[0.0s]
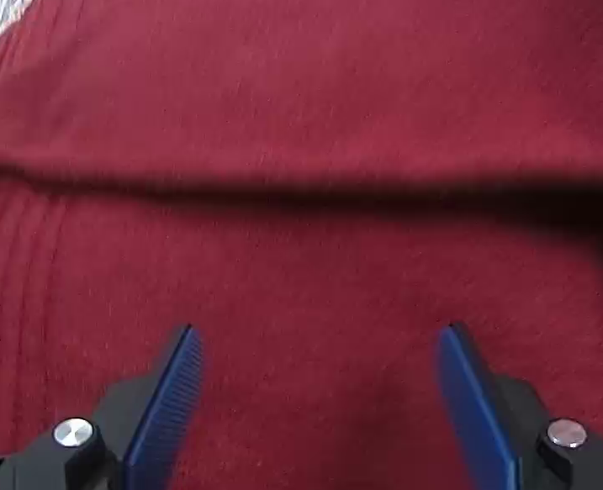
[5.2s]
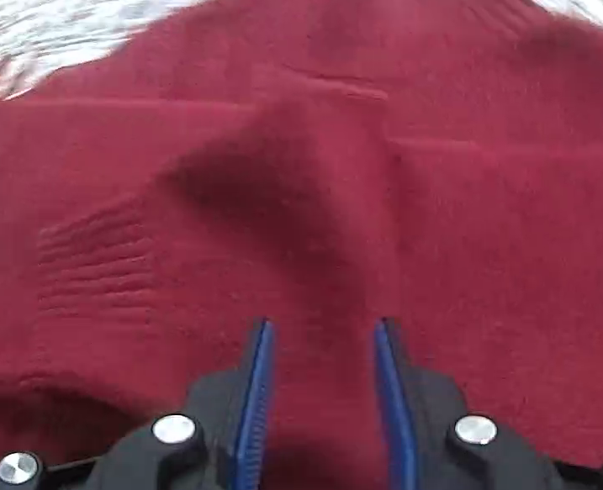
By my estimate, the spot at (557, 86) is 17 centimeters from the camera.
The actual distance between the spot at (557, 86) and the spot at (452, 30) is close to 5 centimeters.
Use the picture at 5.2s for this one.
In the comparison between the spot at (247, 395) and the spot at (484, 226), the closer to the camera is the spot at (247, 395).
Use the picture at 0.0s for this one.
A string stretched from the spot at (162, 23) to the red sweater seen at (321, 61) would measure 10 centimeters.
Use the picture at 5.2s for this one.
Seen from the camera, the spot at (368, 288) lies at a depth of 16 centimeters.
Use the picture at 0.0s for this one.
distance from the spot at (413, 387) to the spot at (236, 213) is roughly 8 centimeters
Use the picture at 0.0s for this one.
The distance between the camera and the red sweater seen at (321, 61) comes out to 17 centimeters.
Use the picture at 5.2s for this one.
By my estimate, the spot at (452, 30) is 20 centimeters from the camera.
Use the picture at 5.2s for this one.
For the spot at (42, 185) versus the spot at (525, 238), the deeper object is the spot at (42, 185).
